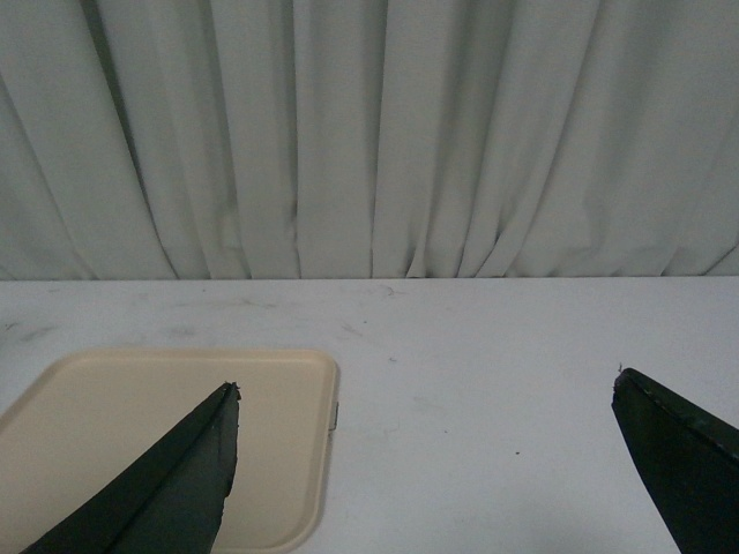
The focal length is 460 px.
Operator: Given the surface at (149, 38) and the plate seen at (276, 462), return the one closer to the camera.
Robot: The plate seen at (276, 462) is nearer the lens.
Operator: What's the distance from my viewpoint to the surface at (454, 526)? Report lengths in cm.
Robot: Maybe 34.2cm.
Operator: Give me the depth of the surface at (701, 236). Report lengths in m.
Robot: I'd estimate 0.602m.
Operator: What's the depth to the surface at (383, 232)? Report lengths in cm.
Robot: It's roughly 58.2cm from the lens.
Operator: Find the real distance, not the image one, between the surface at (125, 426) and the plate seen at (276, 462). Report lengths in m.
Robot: approx 0.152m
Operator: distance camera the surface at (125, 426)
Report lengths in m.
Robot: 0.422m or so.
